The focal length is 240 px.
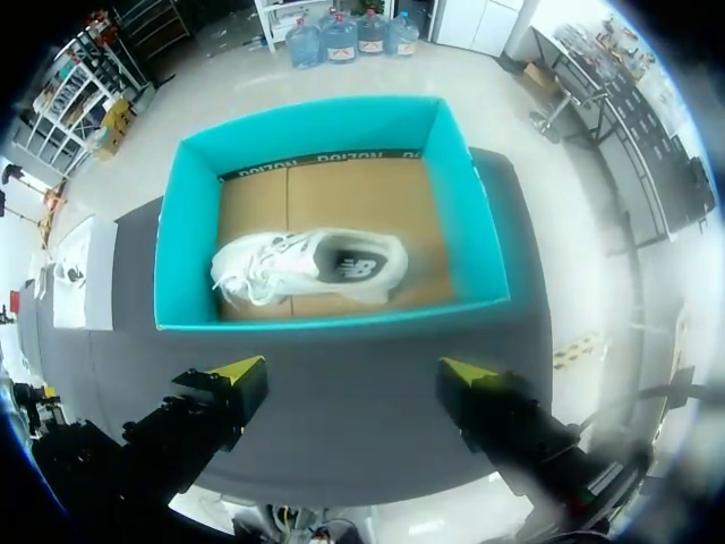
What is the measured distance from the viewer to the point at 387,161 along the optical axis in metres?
0.398

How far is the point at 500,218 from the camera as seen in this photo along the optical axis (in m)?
0.386

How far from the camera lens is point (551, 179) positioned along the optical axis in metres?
0.439

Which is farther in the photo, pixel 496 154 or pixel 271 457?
pixel 496 154

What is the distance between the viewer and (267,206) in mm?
388

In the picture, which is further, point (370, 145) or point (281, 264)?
point (370, 145)

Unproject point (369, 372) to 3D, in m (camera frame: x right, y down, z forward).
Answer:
(0.022, 0.151, 0.350)

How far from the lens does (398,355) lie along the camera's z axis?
13.92 inches

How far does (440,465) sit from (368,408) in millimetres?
195

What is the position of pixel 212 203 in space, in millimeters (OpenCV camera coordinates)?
(-257, -129, 363)

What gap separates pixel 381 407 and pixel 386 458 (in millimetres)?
109

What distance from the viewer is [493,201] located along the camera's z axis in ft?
1.287

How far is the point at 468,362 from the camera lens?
13.73 inches

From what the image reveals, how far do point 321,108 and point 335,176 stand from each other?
0.456ft

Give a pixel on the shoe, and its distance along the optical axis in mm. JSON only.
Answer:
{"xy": [312, 271], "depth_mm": 246}

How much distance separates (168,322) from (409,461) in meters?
0.438

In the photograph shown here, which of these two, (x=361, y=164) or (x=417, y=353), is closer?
(x=417, y=353)

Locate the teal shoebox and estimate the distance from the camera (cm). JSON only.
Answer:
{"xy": [184, 243], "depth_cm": 28.1}

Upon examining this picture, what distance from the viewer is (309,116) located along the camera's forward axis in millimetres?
282
